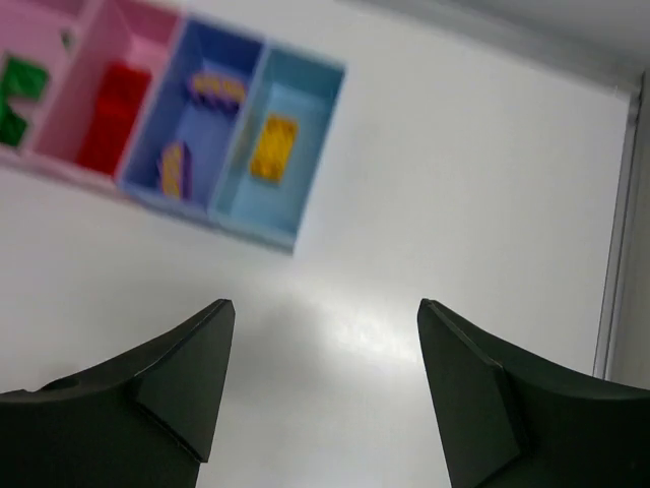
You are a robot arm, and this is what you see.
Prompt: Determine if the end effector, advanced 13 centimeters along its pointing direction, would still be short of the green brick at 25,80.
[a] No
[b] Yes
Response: b

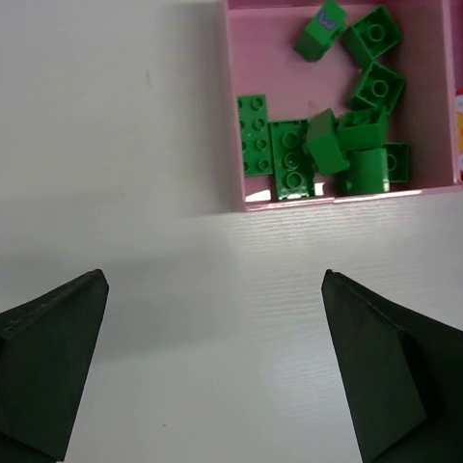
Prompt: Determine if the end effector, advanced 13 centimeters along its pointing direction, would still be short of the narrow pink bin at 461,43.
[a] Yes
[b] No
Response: a

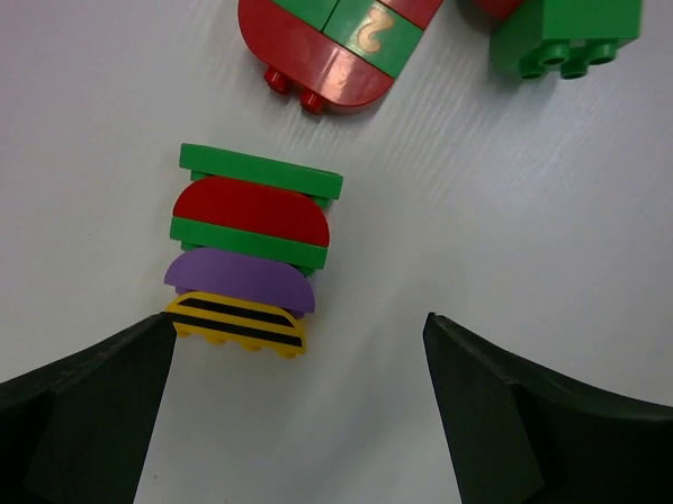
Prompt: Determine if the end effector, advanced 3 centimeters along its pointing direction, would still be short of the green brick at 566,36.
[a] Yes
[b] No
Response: a

